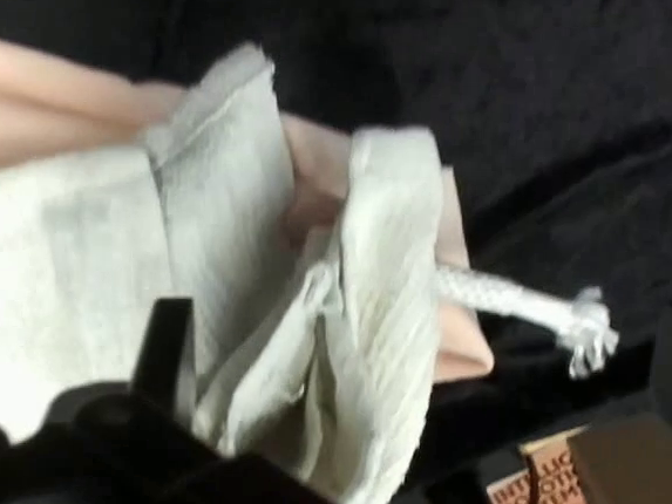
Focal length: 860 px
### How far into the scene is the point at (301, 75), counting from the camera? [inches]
13.3 in

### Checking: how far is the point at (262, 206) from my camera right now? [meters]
0.309 m

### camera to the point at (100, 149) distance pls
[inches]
11.3 in

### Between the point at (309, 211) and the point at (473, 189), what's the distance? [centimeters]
8.6 cm

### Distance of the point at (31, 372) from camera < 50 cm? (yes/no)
yes

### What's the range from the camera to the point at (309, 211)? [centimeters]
33.6 cm

